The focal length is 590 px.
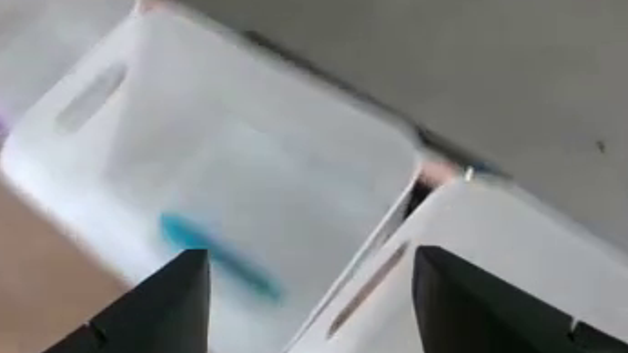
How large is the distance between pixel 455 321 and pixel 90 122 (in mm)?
312

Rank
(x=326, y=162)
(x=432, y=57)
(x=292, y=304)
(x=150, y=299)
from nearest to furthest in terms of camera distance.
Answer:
(x=150, y=299) < (x=292, y=304) < (x=326, y=162) < (x=432, y=57)

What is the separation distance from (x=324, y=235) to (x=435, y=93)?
1.166 meters

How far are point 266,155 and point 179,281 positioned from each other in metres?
0.292

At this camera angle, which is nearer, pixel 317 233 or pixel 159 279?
pixel 159 279

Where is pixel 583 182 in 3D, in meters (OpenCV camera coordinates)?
(0.571, 0.013, 1.308)

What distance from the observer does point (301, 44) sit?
5.151 feet

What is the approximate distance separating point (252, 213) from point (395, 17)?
133.1cm

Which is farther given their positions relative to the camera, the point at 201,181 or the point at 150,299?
the point at 201,181

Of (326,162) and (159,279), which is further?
(326,162)

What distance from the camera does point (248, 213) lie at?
14.15 inches

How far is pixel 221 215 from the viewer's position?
1.183ft

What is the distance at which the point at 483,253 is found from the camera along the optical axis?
0.999 ft

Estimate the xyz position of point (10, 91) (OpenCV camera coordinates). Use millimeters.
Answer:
(-233, -65, 429)

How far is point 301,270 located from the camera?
33.8 centimetres

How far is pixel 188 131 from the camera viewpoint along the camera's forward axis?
0.392m

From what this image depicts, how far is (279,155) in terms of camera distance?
0.377 m

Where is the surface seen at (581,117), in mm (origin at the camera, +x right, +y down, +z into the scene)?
(602, -135, 1387)

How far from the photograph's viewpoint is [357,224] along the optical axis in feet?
1.145

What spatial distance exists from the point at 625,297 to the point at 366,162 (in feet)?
0.453

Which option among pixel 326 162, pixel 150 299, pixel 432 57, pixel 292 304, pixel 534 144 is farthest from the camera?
pixel 432 57

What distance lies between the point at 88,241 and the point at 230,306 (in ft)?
0.285

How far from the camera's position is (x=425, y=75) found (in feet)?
4.867
